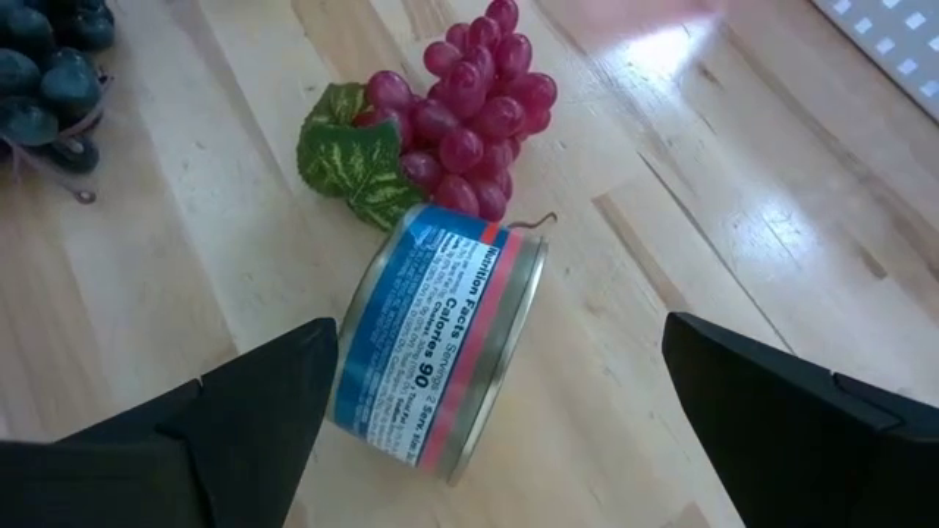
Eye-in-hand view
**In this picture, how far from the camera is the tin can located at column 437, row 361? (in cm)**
Its depth is about 12.1 cm.

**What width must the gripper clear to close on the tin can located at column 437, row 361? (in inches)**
That'd be about 1.7 in.

